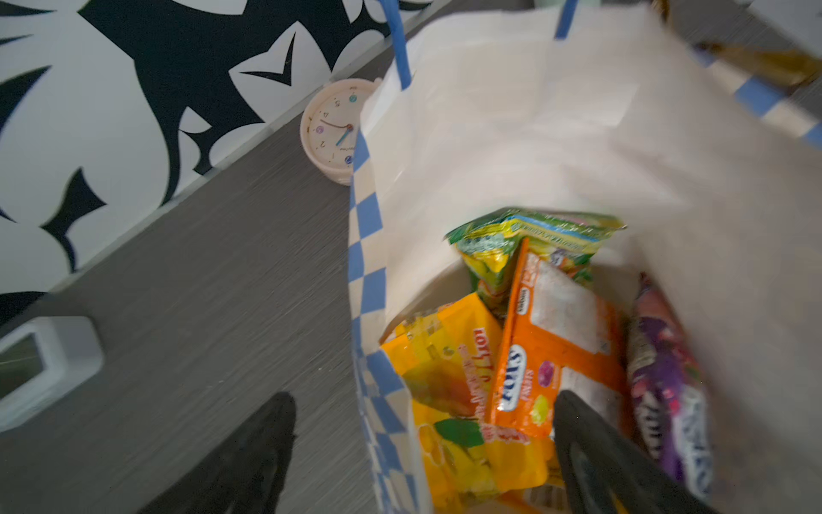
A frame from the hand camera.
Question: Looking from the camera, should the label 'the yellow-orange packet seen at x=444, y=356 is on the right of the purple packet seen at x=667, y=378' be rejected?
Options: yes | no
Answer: yes

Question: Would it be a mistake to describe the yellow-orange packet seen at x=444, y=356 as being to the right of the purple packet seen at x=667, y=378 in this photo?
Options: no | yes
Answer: yes

